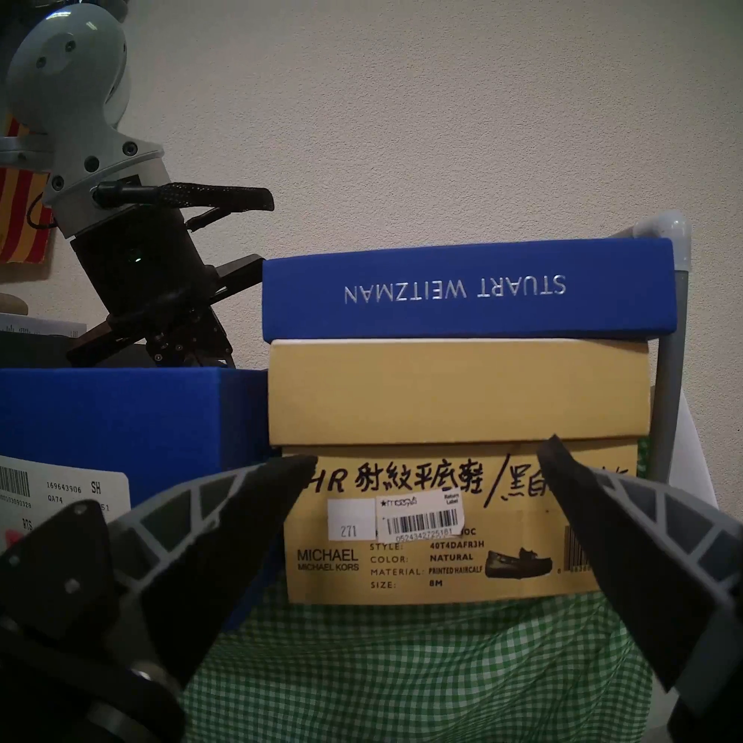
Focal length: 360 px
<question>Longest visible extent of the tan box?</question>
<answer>about 6.6 inches</answer>
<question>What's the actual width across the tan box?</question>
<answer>about 1.7 inches</answer>
